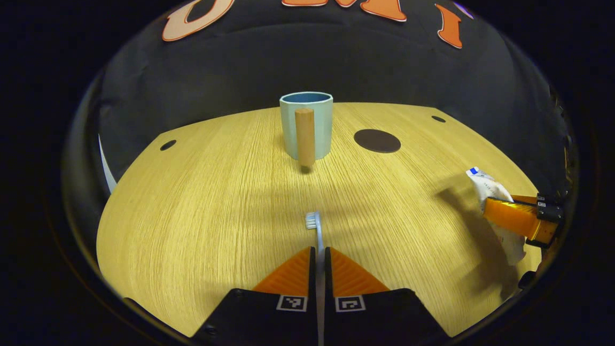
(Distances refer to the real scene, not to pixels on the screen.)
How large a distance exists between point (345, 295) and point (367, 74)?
58.0cm

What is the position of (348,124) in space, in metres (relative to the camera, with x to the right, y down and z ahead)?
(0.094, -0.131, 0.380)

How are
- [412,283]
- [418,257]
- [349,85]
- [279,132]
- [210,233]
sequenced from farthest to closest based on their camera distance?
[349,85]
[279,132]
[210,233]
[418,257]
[412,283]

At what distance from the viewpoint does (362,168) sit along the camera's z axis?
258 mm

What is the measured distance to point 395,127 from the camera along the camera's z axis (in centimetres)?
37.1

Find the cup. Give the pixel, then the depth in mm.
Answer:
(305, 124), 202 mm

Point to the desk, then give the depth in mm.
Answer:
[199,205], 215 mm

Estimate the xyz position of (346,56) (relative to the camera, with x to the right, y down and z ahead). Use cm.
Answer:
(10.7, -38.6, 37.8)

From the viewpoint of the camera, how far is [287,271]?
0.10 metres

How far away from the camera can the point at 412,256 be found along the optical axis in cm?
13.9

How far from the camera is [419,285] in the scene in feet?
0.36

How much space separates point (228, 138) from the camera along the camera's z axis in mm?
371

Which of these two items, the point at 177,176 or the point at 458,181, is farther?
the point at 177,176

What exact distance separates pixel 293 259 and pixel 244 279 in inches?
2.85

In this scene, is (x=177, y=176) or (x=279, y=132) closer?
(x=177, y=176)

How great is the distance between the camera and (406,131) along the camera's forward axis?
0.36 m

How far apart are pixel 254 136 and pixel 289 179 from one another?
0.18 metres

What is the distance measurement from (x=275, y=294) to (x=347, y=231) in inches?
4.94

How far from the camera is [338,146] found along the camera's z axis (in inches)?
12.17
